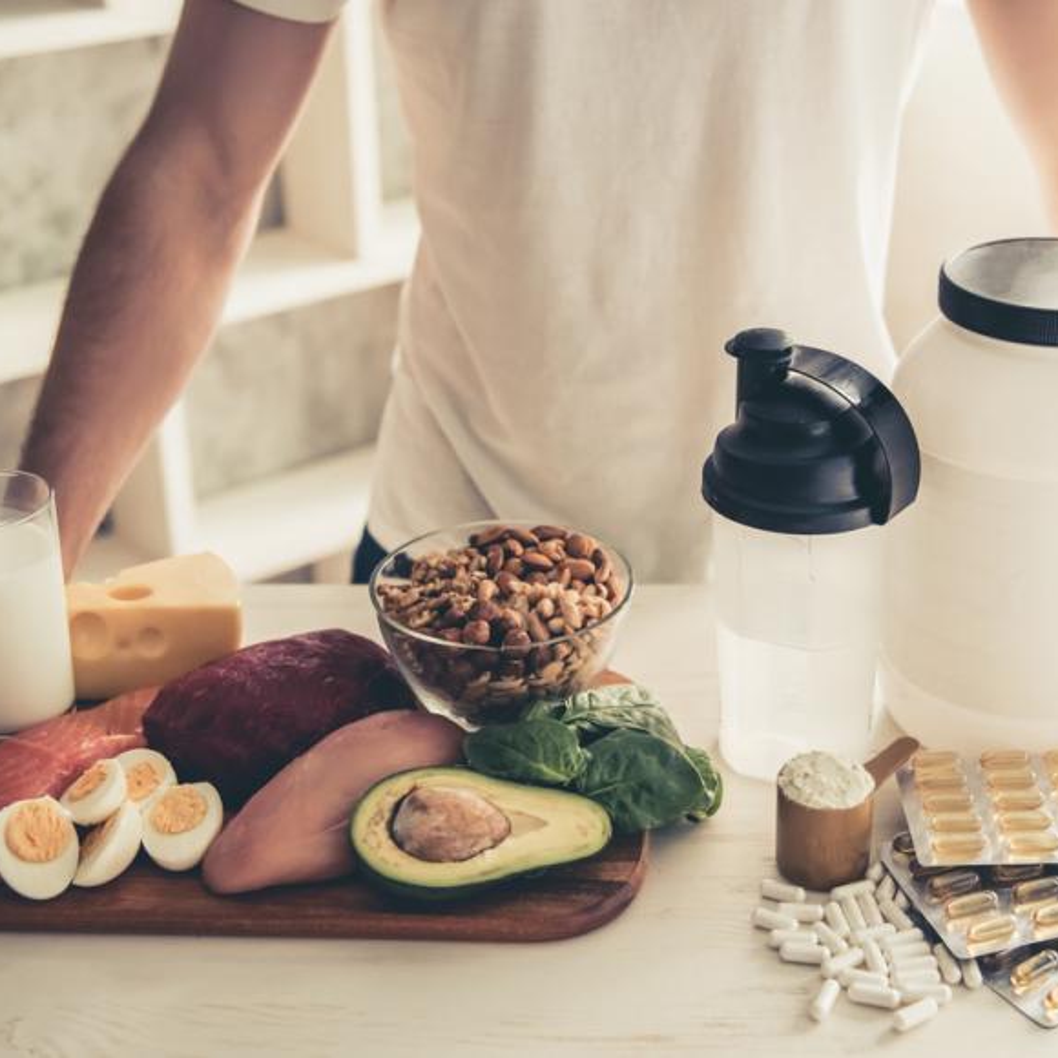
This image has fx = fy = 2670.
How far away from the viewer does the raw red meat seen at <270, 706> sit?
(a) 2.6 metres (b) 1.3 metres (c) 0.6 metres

b

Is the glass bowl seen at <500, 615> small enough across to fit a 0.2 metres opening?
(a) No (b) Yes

b

